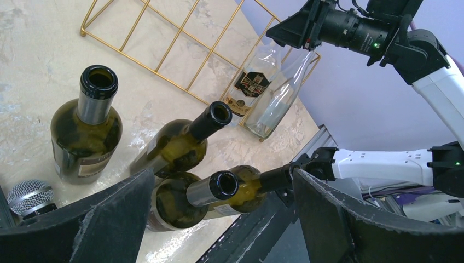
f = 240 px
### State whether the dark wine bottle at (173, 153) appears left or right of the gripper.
left

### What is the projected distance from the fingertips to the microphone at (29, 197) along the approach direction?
7.0 cm

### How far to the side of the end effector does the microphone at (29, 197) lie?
left 28.0 cm

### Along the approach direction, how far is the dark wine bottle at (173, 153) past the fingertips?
10.8 cm

